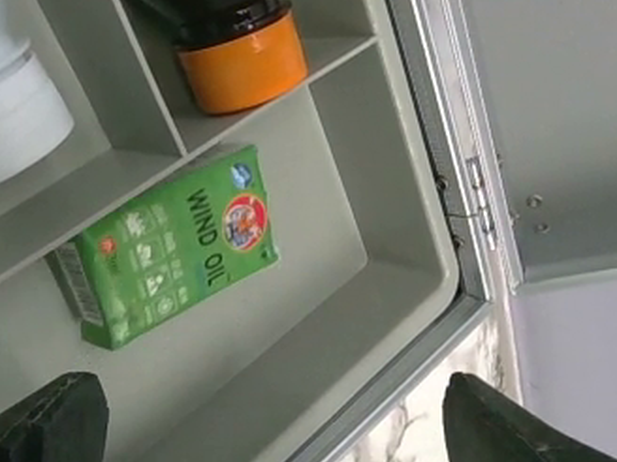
- Euclidean distance the green box seen at 172,250 to the orange cap seen at 247,64 (centimeters): 5
- the spot at 286,440–the spot at 125,273 distance (centimeters): 7
- the orange cap seen at 247,64 camera depth (centimeters): 17
- the green box seen at 172,250 vs the spot at 480,121 closest: green box seen at 172,250
- far object the spot at 125,273 vs the spot at 473,423: spot at 125,273
- depth to the spot at 46,179 (centimeters): 18
